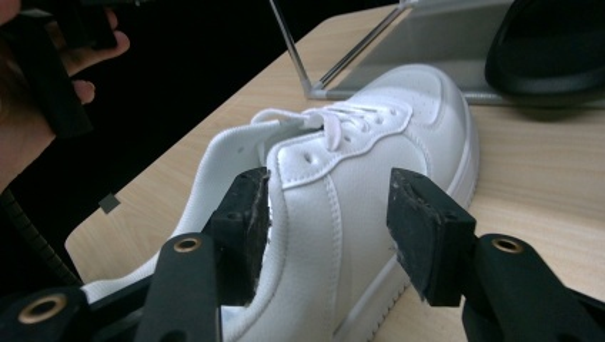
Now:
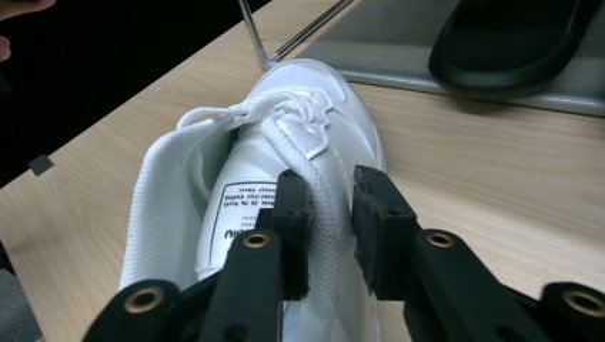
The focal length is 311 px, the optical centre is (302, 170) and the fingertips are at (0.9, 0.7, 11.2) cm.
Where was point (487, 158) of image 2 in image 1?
[570, 167]
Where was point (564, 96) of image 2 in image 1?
out of view
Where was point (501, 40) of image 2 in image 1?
[565, 44]
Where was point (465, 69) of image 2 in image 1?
[529, 76]
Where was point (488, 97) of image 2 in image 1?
[560, 103]
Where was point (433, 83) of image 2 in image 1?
[491, 94]
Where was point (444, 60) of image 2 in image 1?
[503, 70]
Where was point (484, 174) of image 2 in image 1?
[570, 184]
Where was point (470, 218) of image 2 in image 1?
[564, 233]
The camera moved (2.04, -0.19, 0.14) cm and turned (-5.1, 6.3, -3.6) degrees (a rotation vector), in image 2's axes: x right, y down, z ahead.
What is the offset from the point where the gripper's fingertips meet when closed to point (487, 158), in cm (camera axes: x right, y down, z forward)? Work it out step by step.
Match in image 1: (570, 167)
Lens distortion: small
With the camera's turn undone = (570, 167) rotated by (5.1, -6.3, 3.6) degrees = (516, 155)
Disparity in x = 516 - 487 = 29 px
Pixels from centre = 516 - 302 = 214 px
Depth = (focal length × move right - pixels from centre × move ahead) / disparity = (311 × 2.04 - 214 × 0.14) / 29 = (634.44 - 29.96) / 29 = 604.48 / 29 = 20.8 cm
Right of the camera = (x - centre x) × depth / focal length = (487 - 302) × 20.8 / 311 = 12.4 cm
Down from the camera = (y - centre y) × depth / focal length = (158 - 170) × 20.8 / 311 = -0.8 cm
Offset = (right, down, depth) - fingertips = (12.4, -0.8, 20.8) - (0.9, 0.7, 11.2) = (11.5, -1.5, 9.6) cm
Between the fingers? no
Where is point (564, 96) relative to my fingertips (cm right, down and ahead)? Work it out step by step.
Match in image 1: out of view, so can't triangulate
Depth by eye ≈ 20.8 cm
Right of the camera ≈ 17.7 cm
Down from the camera ≈ -5.1 cm
Offset = (right, down, depth) - fingertips = (17.7, -5.1, 20.8) - (0.9, 0.7, 11.2) = (16.8, -5.8, 9.6) cm
Between the fingers? no
